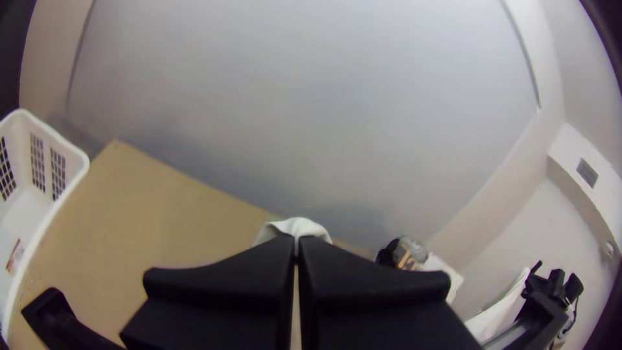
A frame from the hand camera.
**Question:** Tell me the distance between the spot at pixel (145, 171) and the spot at pixel (131, 275). Answer in cm. A rough figure will do.
**Answer:** about 29 cm

**Question:** How much distance separates the camera from the spot at pixel (360, 209)? Answer in cm. A rough figure will do.
**Answer:** about 88 cm

**Question:** Does the camera see the spot at pixel (145, 171) at a greater distance than the spot at pixel (212, 115)?
**Answer:** nope

**Question:** For this image, determine the depth of the spot at pixel (131, 275). Answer in cm. A rough figure will do.
**Answer:** about 30 cm

